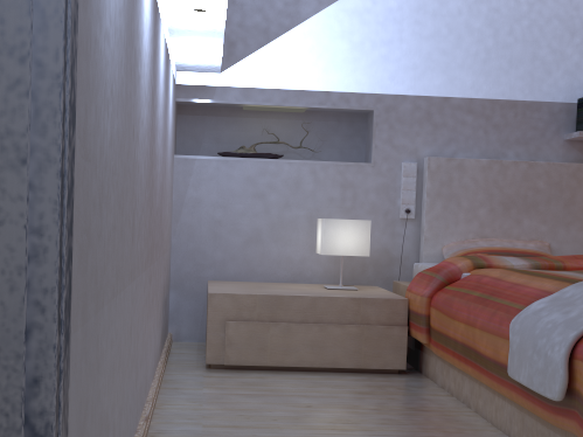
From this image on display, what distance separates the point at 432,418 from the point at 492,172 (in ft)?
7.08

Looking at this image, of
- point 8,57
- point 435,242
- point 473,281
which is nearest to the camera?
point 8,57

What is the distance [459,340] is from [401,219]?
172 centimetres

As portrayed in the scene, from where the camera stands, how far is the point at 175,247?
5.29 m

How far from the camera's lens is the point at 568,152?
17.9 feet

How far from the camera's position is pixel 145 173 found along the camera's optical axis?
2912 millimetres

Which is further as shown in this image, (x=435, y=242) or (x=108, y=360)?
(x=435, y=242)

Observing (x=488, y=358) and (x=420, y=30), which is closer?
(x=488, y=358)

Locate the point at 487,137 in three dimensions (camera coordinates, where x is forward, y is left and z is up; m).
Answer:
(5.42, -1.02, 0.42)

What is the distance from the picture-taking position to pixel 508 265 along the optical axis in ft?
14.0

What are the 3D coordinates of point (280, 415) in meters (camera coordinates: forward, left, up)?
(3.39, 0.03, -0.65)

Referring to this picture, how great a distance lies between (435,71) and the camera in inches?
212

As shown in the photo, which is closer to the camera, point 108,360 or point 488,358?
point 108,360

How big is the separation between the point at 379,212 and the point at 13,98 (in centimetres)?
426

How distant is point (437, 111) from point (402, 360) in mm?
1539

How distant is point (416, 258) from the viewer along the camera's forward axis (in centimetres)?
539

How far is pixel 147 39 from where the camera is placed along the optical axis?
2.85 meters

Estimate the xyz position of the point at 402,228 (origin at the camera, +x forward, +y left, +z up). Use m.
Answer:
(5.38, -0.58, -0.05)

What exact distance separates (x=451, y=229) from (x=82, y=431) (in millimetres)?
3949

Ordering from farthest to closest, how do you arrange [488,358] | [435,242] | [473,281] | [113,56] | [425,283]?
[435,242] > [425,283] > [473,281] > [488,358] > [113,56]

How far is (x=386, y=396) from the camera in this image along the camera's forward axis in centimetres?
384

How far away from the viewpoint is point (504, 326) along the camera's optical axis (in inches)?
125

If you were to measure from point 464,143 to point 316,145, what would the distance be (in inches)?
31.4
